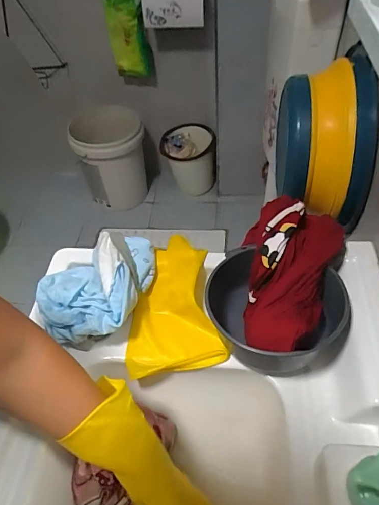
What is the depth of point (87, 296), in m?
0.485
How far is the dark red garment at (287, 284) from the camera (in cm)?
48.2
